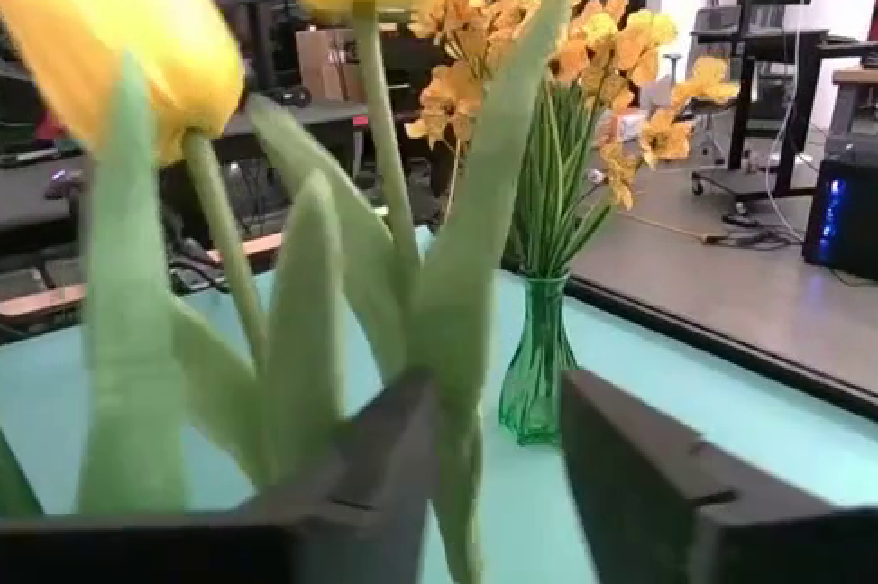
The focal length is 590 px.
forward TCP travel left to the tulip leaf at pixel (374, 262): 2.1 centimetres.
fingers to the tulip stem at pixel (197, 145) forward along the gripper's pointing direction: 1.5 centimetres.
up/down move to align with the tulip leaf at pixel (374, 262) (tool frame): Up: 1.8 centimetres.
lateral correction for the tulip leaf at pixel (374, 262): Left.
the yellow tulip at pixel (85, 13) offset from fingertips: Left: 7.1 centimetres / up: 6.5 centimetres / forward: 1.1 centimetres.
Cam-frame end effector up/down to face the tulip stem at pixel (197, 145): Up.
the tulip stem at pixel (197, 145) left-right offset from the gripper axis: Left: 5.7 centimetres.
